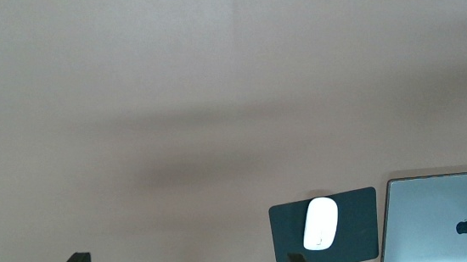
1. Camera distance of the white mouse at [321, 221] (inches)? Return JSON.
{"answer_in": 24.2}
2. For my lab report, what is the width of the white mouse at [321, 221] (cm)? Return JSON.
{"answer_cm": 6.0}
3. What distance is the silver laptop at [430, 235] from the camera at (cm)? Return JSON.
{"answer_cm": 64.6}
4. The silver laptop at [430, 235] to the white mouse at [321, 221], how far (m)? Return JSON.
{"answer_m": 0.234}
